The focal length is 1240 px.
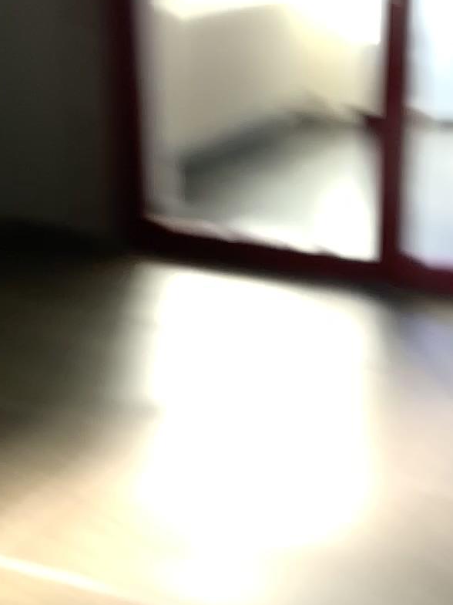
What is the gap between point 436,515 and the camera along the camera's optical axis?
274cm

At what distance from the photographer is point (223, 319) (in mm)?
4003

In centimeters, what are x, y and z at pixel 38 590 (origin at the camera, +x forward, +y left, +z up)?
(249, 38, -58)

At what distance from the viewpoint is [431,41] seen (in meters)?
3.96

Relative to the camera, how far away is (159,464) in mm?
3020

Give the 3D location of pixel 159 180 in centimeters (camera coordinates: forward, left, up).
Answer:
(482, 25, 46)

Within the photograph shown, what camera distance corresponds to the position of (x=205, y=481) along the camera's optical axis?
9.61 ft

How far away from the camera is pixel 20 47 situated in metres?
4.67

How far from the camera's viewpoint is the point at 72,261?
4.56 metres

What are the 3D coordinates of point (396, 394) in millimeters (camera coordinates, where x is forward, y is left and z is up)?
(3405, -469, -253)

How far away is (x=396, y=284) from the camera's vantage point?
424cm

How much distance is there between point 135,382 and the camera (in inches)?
138
